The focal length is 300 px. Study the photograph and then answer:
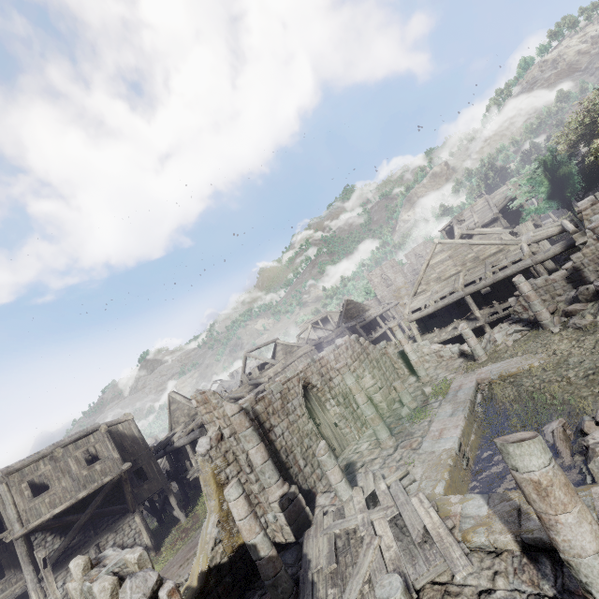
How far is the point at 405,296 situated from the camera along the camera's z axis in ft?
178

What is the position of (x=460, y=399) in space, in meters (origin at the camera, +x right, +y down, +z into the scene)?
(6.77, 4.20, 12.63)

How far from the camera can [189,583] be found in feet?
28.4

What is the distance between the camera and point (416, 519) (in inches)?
287

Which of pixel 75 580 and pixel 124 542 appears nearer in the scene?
pixel 75 580

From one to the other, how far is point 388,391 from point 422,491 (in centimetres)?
1127

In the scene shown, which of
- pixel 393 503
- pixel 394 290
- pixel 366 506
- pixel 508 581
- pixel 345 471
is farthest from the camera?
pixel 394 290

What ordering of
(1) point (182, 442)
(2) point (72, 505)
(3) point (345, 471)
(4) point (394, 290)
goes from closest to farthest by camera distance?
(3) point (345, 471), (2) point (72, 505), (1) point (182, 442), (4) point (394, 290)

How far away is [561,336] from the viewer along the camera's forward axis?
509 inches

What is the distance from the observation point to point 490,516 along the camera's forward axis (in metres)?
6.64

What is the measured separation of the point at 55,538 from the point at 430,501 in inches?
793

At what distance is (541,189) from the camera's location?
26734 millimetres

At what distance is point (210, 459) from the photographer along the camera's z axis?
1015 cm

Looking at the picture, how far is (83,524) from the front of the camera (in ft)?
53.7

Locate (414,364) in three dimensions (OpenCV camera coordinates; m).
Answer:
(7.07, 4.01, 18.47)

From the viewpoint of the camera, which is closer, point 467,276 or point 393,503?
point 393,503

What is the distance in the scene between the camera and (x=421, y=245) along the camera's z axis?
242 feet

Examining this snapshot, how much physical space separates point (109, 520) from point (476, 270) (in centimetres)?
2843

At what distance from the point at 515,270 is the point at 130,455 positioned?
27.7m

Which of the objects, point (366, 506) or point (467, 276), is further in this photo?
point (467, 276)

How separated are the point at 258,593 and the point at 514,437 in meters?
9.22

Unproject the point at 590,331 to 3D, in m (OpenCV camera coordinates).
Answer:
(11.40, 1.27, 11.75)

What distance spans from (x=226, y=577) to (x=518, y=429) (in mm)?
10035
